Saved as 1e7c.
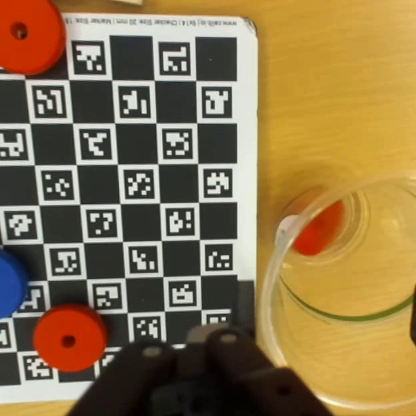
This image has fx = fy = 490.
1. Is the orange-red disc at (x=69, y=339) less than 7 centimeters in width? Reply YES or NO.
YES.
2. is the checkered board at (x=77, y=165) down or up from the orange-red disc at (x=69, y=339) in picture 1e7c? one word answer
up
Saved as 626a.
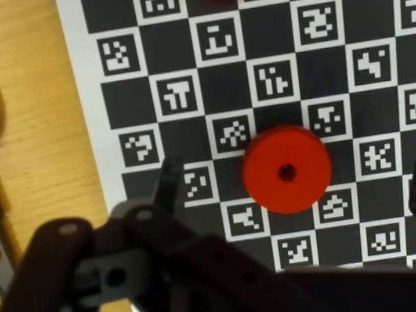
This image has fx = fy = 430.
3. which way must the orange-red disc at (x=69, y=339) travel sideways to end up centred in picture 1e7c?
right
